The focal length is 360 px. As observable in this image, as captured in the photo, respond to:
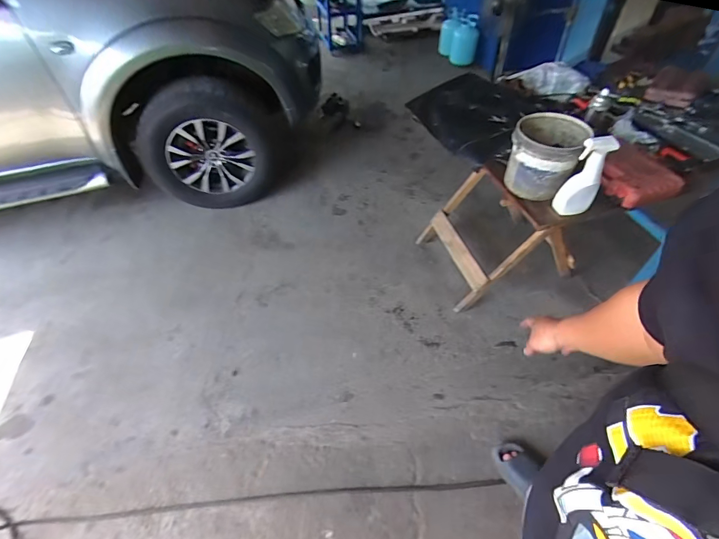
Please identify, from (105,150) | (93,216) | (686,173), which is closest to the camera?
(686,173)

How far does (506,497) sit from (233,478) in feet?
3.060

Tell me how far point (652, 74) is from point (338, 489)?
2045 mm

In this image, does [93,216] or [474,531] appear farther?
[93,216]

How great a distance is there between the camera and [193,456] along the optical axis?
4.387ft

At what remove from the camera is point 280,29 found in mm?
1365

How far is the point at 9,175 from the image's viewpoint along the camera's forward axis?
61.60 inches

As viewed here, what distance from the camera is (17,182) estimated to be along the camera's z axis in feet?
5.252

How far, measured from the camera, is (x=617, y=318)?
0.512m

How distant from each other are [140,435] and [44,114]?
143.3cm

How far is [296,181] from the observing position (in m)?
2.119

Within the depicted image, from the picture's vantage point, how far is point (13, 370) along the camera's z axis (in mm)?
1491

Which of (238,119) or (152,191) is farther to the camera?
(152,191)

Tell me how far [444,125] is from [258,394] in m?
1.314

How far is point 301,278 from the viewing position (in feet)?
5.927

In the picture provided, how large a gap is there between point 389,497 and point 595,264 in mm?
1381

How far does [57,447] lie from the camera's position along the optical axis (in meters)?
1.316

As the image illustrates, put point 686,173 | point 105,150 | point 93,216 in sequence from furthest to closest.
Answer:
point 93,216 > point 105,150 > point 686,173

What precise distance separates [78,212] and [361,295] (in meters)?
1.511

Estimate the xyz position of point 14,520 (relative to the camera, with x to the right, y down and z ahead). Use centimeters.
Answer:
(-115.1, 83.7, 118.0)

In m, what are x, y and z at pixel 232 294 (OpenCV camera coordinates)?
(-0.621, 0.122, 1.733)

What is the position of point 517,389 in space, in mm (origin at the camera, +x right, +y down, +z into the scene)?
(638, 488, 1497)

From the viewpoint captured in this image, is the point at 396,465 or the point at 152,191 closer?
the point at 396,465
